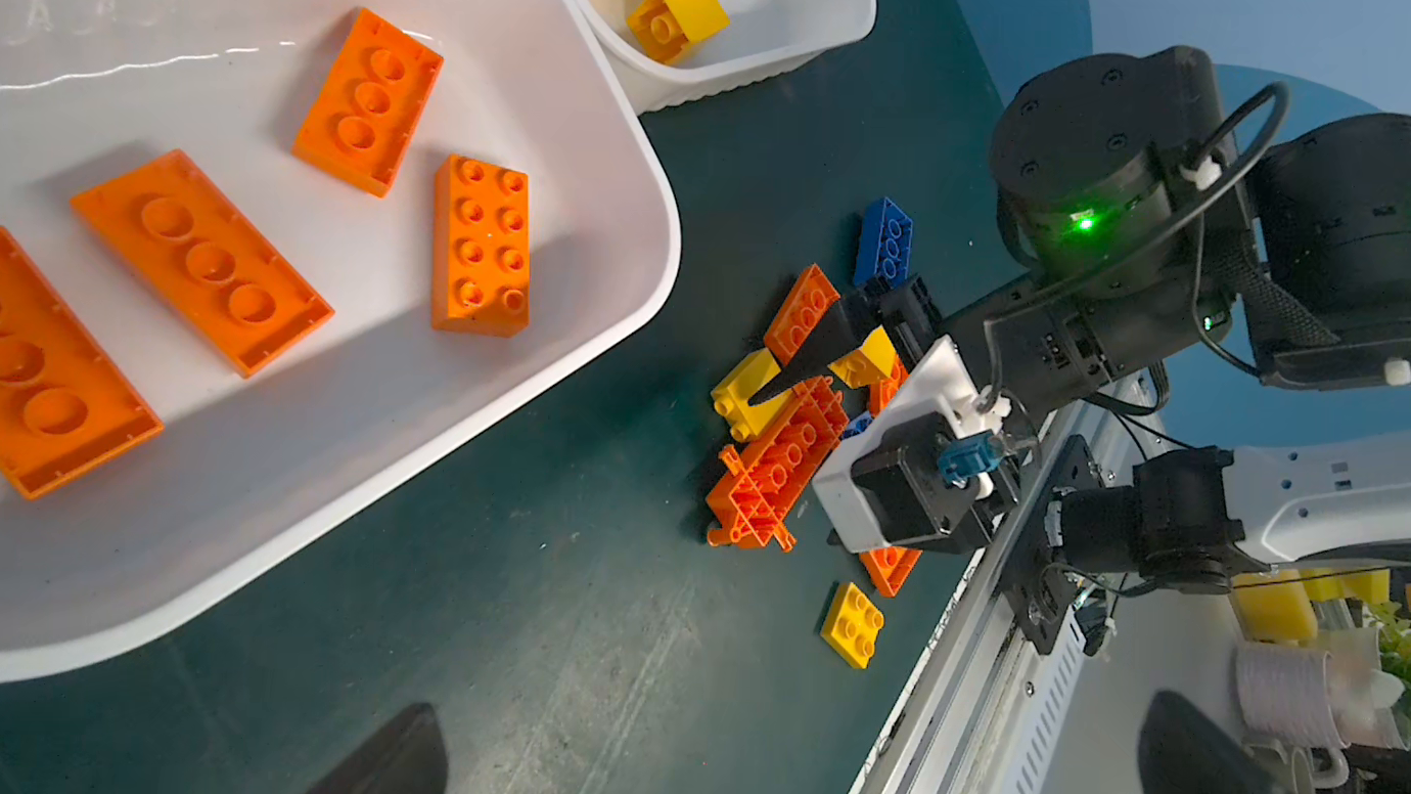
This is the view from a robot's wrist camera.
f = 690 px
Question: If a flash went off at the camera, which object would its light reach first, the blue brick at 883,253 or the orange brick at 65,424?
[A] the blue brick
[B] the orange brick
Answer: B

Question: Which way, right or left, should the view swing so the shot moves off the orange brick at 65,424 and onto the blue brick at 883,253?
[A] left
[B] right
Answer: B

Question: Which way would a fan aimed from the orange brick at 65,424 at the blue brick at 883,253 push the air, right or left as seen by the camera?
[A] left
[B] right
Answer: B

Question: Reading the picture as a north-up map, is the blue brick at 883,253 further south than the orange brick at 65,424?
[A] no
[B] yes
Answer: A

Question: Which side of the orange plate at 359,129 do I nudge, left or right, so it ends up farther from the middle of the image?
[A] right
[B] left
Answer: A

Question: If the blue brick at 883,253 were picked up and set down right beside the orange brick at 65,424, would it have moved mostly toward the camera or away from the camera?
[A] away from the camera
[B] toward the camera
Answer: B

